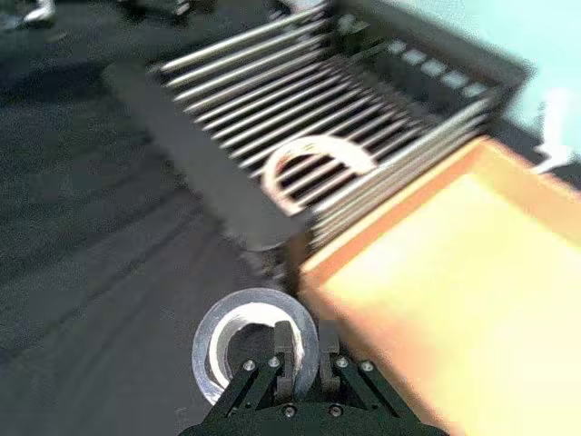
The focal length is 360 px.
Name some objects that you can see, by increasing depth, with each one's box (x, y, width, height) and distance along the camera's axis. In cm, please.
1. orange box: [300, 138, 281, 298], 25.9 cm
2. beige ring: [261, 135, 116, 81], 31.2 cm
3. white plastic object: [532, 88, 42, 85], 33.5 cm
4. black metal dish rack: [105, 0, 422, 292], 35.9 cm

